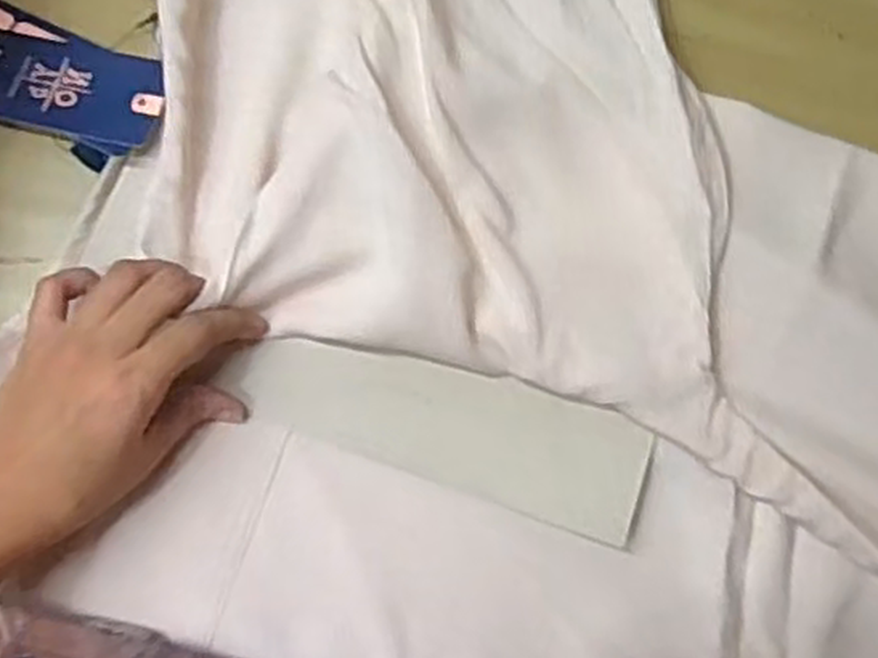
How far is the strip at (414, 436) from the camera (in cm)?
41.3
